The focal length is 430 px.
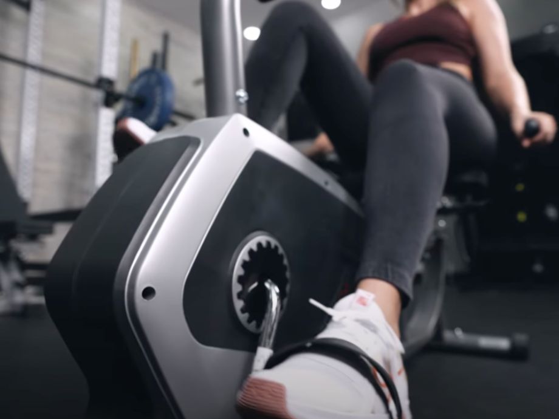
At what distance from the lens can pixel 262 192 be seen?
530 millimetres

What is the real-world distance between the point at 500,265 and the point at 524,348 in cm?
207

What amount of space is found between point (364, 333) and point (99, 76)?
8.17 ft

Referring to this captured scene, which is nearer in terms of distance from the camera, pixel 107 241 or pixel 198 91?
pixel 107 241

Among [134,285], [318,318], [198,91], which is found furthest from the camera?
[198,91]

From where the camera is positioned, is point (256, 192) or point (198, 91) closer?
point (256, 192)

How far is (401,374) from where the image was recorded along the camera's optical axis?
50 cm

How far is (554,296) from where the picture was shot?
2.22 m

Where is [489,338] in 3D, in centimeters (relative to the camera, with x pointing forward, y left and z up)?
(104, -51, -31)

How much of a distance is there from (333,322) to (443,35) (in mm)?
873

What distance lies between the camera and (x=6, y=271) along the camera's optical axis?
5.23ft

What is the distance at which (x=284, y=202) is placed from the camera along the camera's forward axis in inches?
22.2

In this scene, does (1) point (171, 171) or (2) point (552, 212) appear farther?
(2) point (552, 212)

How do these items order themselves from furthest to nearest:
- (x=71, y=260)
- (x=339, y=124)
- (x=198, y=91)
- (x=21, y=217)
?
(x=198, y=91)
(x=21, y=217)
(x=339, y=124)
(x=71, y=260)

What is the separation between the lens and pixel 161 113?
2641 millimetres

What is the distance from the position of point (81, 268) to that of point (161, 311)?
98 mm

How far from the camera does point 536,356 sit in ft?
3.36

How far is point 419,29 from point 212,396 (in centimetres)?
102

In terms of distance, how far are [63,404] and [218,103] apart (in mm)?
498

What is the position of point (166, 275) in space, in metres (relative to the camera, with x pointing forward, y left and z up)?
(0.41, 0.11, -0.06)

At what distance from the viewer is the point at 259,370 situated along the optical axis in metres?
0.44

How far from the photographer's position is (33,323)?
53.4 inches

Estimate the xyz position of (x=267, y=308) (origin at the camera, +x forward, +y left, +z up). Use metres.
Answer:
(0.49, 0.01, -0.11)
